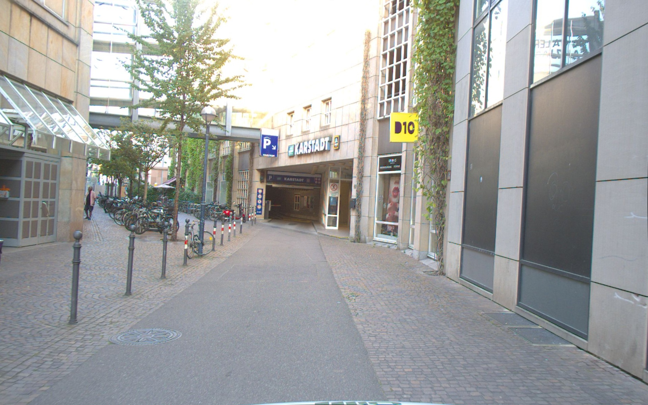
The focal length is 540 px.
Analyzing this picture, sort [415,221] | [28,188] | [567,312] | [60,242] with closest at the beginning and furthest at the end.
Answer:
[567,312], [28,188], [60,242], [415,221]

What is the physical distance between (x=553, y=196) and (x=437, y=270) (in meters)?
6.31

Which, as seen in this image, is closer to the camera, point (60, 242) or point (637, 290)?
point (637, 290)

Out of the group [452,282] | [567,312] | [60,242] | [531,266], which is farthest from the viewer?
[60,242]

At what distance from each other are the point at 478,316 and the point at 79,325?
201 inches

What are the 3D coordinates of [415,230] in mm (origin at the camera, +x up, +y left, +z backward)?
(-1003, -2910, -18373)

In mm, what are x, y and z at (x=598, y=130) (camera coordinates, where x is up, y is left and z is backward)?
(719, -2932, -5932)

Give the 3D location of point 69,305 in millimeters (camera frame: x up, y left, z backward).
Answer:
(-1416, 3624, -7582)

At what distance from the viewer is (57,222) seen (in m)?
15.7

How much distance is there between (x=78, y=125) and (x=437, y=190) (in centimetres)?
975

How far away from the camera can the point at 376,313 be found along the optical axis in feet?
24.9

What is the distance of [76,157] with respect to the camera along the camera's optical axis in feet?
52.0

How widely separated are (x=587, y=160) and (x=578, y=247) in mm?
940

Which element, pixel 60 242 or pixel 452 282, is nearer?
pixel 452 282

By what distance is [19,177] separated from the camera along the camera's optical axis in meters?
13.7

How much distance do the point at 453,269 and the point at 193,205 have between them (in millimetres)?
34448

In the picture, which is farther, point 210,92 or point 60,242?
point 210,92

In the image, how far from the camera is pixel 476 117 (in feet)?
33.8

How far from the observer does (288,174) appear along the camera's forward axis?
35.6 meters

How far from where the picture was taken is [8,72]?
483 inches

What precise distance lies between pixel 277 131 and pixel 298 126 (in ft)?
9.13

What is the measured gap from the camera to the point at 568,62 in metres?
6.70

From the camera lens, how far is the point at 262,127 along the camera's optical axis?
32.5 meters
